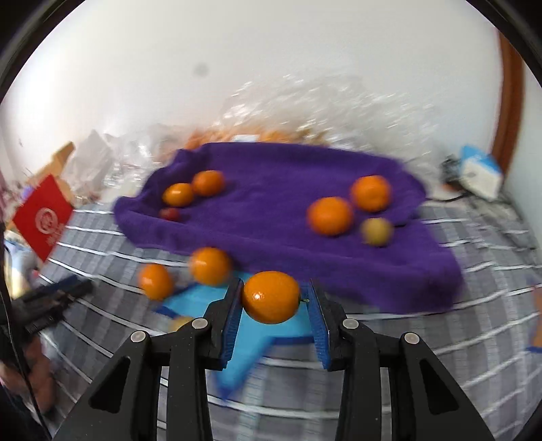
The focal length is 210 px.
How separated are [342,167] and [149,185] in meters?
0.28

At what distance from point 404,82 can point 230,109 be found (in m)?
0.38

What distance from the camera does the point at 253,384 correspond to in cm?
11.8

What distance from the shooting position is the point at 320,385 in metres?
0.11

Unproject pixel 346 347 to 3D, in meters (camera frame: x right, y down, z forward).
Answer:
(0.026, 0.043, 0.066)

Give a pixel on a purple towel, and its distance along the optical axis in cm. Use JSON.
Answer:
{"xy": [288, 217], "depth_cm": 23.2}

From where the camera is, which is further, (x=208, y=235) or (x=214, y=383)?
(x=208, y=235)

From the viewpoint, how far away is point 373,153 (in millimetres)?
296

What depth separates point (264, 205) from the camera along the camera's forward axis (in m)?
0.25

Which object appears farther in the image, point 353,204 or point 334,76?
point 334,76

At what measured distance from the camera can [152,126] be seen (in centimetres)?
34.4

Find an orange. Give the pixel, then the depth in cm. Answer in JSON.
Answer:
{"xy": [271, 297], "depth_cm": 9.9}

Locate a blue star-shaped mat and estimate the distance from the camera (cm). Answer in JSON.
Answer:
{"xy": [244, 343], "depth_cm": 14.3}

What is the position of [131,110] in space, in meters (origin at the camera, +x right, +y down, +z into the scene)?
(-0.422, -0.355, 0.432)

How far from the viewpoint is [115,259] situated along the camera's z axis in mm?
207

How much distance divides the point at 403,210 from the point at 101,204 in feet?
1.54

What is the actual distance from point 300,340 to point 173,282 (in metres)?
0.13

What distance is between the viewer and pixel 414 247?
156 mm

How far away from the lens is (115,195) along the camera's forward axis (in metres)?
0.30

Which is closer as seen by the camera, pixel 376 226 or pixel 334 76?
pixel 376 226
